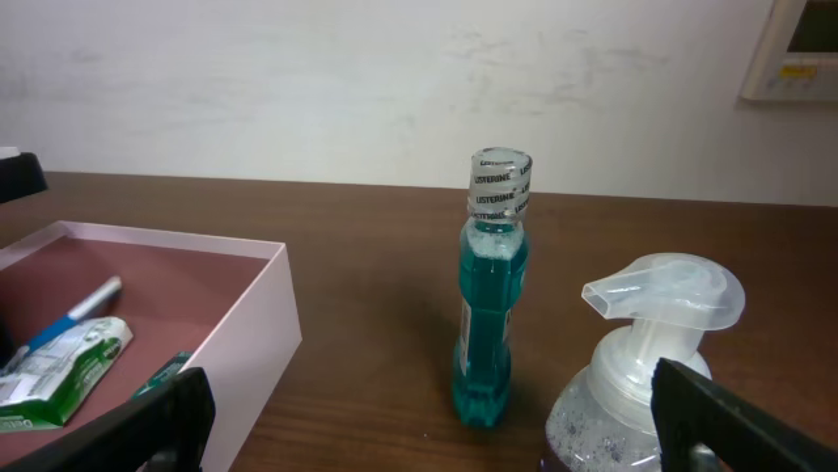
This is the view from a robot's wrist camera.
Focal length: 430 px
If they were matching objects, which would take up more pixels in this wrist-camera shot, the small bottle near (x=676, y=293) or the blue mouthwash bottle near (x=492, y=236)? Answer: The small bottle
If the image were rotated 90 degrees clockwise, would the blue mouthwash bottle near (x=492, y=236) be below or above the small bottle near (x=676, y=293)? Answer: Above
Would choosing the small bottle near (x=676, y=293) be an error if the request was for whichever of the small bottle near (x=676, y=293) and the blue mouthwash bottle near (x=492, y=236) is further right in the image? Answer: No
